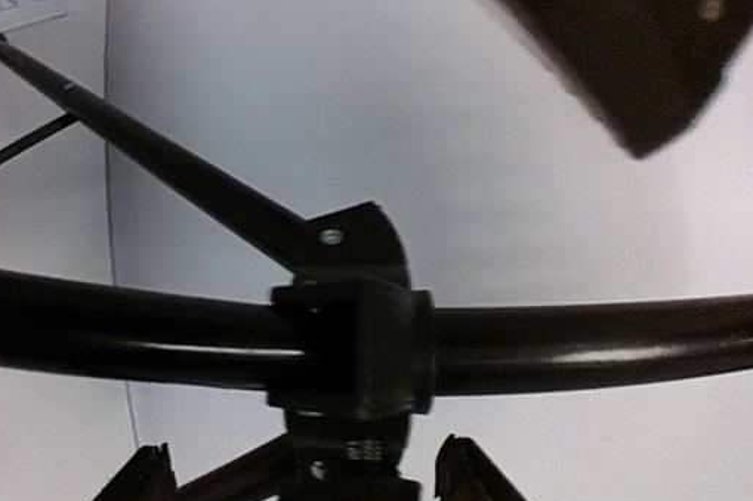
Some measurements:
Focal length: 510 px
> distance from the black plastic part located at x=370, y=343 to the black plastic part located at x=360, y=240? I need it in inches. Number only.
1.6
